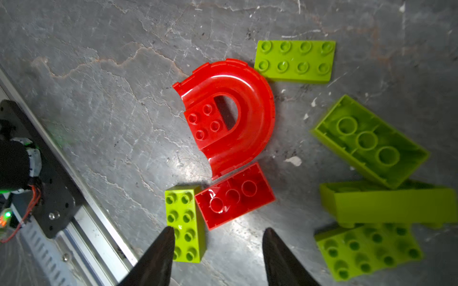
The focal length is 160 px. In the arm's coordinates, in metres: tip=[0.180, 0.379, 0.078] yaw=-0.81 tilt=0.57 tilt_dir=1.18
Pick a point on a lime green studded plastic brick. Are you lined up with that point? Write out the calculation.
Lime green studded plastic brick: at (291, 61)
Where the gripper would land: (231, 207)
Error right in the image ≈ 0.054 m
Error up in the image ≈ 0.120 m
Image right, in the arm's axes = (cos(yaw), sin(yaw)) = (cos(-0.81), sin(-0.81)) = (0.689, -0.724)
Image up, in the arm's axes = (-sin(yaw), cos(yaw)) = (0.724, 0.689)
Move = error right × image right + error up × image up = 0.054 × (0.689, -0.724) + 0.120 × (0.724, 0.689) = (0.124, 0.044) m
Goal = tip + move = (0.180, 0.379) + (0.124, 0.044) = (0.304, 0.423) m
Length of the move = √(0.124² + 0.044²) = 0.132 m
Lined up (within 0.02 m)? 0.132 ≥ 0.02, so no
